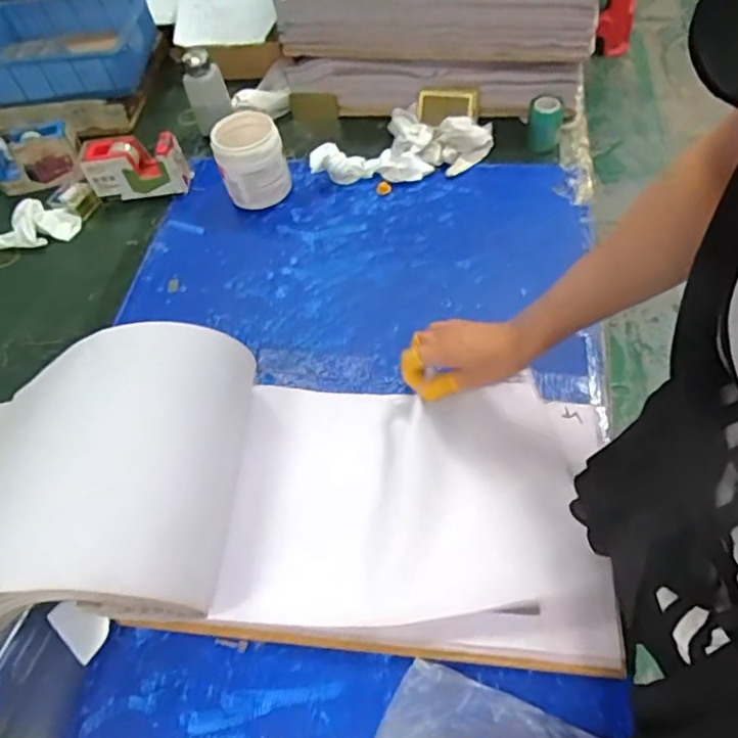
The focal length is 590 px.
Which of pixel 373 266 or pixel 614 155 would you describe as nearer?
pixel 373 266

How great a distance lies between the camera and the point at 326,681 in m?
0.53

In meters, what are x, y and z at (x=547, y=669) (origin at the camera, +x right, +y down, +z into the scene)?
(0.153, 0.258, 0.509)

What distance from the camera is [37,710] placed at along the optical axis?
0.53m

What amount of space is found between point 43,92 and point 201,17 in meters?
0.31

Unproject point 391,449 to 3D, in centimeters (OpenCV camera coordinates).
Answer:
(2.4, 8.4, 61.9)

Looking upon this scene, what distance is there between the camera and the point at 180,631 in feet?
1.84

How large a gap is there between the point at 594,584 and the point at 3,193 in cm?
99.4

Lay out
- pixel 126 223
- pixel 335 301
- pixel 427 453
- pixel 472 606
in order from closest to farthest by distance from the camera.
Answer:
pixel 472 606 < pixel 427 453 < pixel 335 301 < pixel 126 223

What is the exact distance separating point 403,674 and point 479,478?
196mm

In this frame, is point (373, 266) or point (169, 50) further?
point (169, 50)

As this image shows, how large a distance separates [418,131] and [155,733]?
823 mm

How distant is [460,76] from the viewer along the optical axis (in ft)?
3.04

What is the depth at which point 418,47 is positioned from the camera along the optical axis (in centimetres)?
89.5

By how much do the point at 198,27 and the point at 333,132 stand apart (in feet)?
1.08

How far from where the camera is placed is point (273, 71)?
1.02m

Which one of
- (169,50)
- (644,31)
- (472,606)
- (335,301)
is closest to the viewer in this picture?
(472,606)

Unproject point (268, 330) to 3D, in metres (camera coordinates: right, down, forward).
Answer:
(-0.129, -0.049, 0.756)

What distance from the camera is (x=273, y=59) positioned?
1.07 metres

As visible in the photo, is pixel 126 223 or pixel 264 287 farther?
pixel 126 223

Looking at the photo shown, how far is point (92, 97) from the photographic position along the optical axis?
0.97m

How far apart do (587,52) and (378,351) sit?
0.55 m

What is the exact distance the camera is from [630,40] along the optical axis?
2.30m
